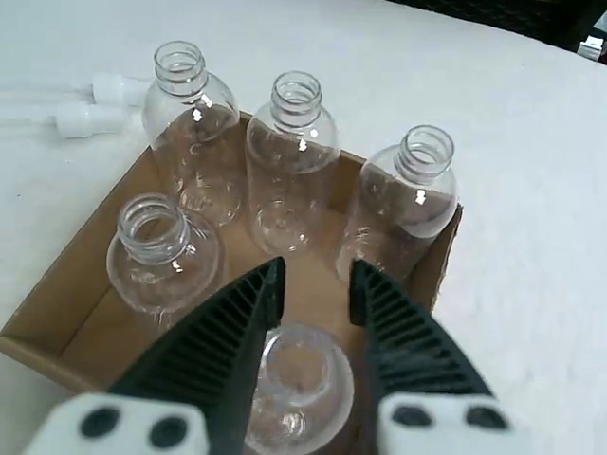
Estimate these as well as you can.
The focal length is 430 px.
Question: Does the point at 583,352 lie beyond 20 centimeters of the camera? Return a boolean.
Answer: True

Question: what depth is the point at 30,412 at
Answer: 24.7 centimeters.

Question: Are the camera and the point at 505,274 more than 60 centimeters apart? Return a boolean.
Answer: False

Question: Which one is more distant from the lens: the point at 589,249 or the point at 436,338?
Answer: The point at 589,249.

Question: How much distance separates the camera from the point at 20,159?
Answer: 33.4 centimeters.

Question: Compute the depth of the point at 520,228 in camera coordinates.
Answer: 36.1 centimeters.

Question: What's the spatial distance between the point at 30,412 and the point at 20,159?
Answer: 19.3 centimeters.

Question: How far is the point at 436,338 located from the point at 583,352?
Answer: 28.7 centimeters.

